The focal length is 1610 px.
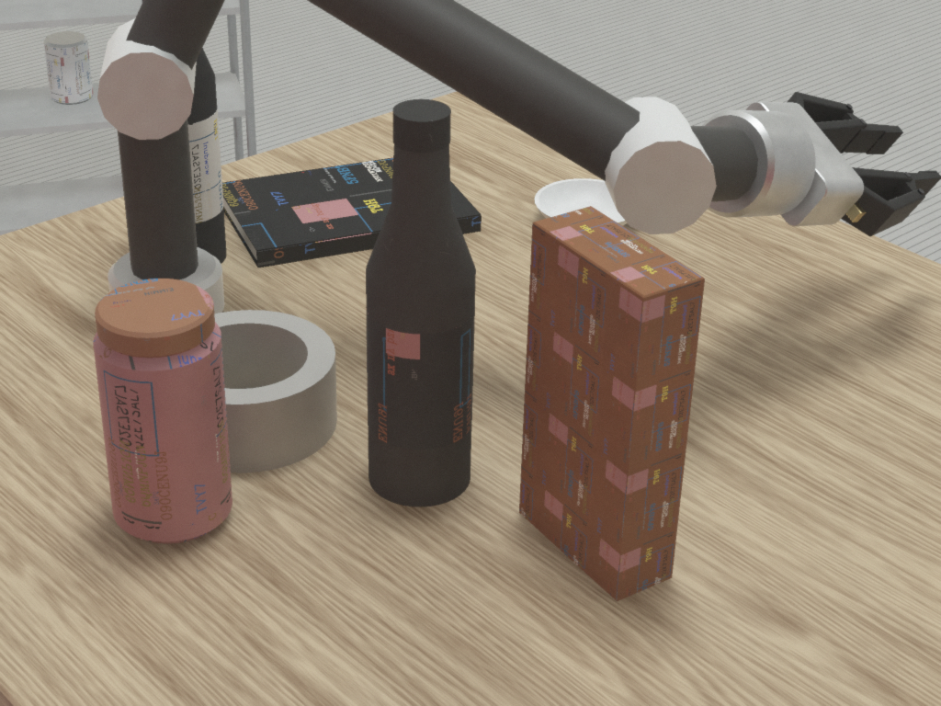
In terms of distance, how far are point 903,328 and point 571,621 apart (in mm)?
397

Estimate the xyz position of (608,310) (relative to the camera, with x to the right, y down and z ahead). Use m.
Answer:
(0.067, -0.021, 0.785)

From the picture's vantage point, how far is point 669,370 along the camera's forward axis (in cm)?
79.1

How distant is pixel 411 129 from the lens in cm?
81.7

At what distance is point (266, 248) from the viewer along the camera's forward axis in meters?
1.158

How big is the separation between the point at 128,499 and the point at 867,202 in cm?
49.2

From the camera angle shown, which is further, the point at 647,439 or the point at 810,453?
the point at 810,453

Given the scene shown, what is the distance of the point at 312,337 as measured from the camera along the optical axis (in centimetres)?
98.7

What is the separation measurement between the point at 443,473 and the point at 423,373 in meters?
0.070

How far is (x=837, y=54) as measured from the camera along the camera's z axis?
13.723ft

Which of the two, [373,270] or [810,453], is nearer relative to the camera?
[373,270]

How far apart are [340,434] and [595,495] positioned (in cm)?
20.4

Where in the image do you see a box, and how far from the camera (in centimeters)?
[607,397], 80.7 centimeters

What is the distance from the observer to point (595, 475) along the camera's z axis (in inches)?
32.96

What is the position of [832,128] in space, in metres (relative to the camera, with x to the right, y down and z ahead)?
(0.236, -0.147, 1.050)

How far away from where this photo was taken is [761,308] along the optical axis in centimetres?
112.8

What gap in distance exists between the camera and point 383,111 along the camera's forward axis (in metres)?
3.795

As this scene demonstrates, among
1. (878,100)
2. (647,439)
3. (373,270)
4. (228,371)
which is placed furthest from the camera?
(878,100)

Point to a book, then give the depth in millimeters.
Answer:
(320, 211), 1211 millimeters
